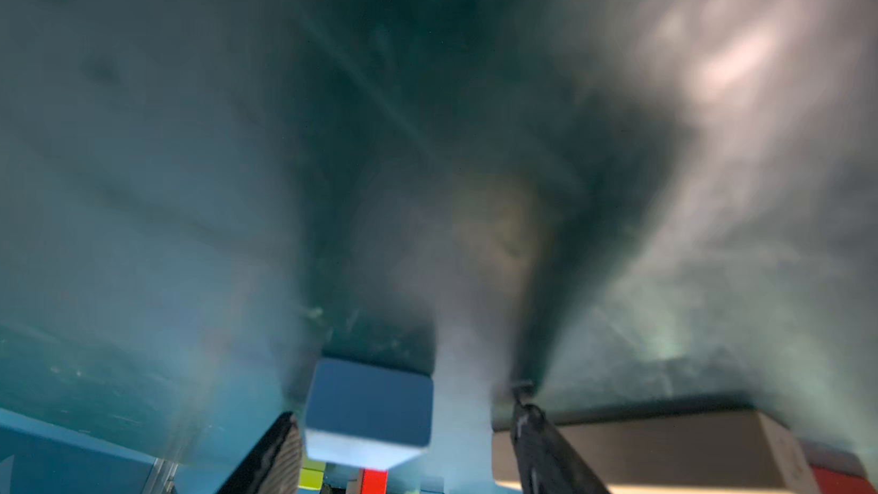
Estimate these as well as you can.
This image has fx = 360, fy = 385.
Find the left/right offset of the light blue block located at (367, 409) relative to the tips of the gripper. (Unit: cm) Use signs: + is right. -1.2
